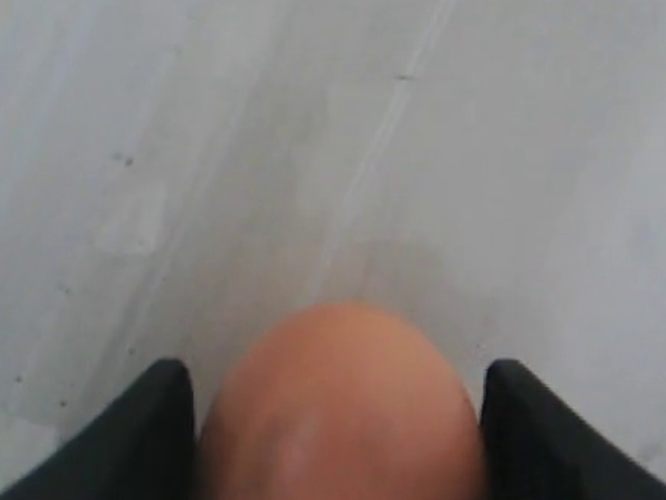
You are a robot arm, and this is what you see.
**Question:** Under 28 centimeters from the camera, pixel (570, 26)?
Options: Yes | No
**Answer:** Yes

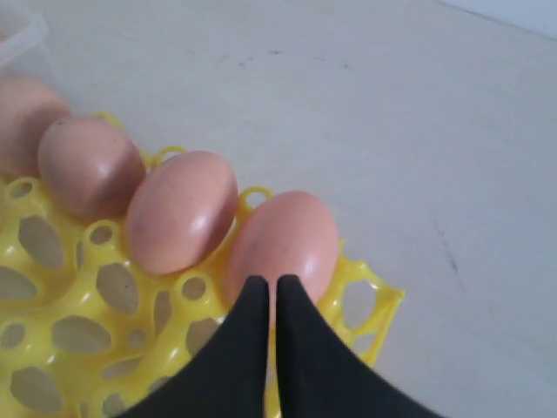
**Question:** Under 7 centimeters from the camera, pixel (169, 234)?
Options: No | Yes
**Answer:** No

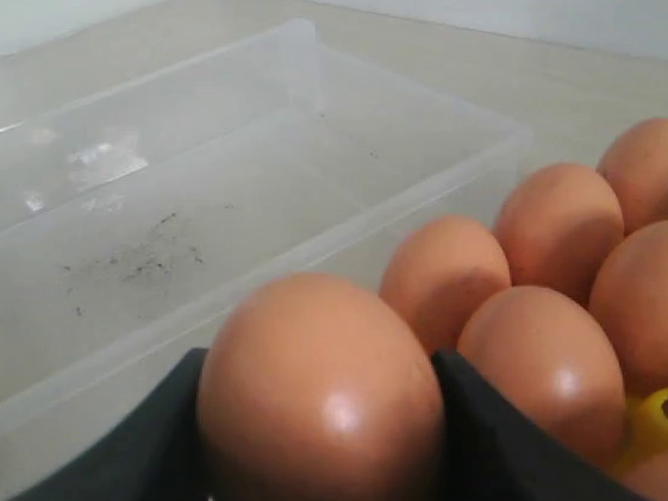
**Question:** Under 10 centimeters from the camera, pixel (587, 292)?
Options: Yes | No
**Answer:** No

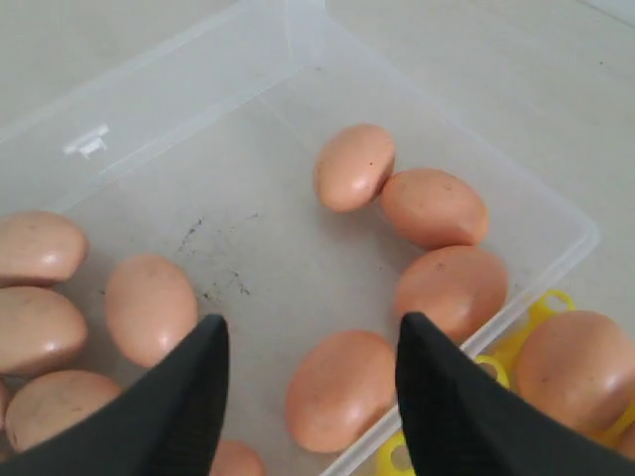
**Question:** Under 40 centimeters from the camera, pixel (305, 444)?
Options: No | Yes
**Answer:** Yes

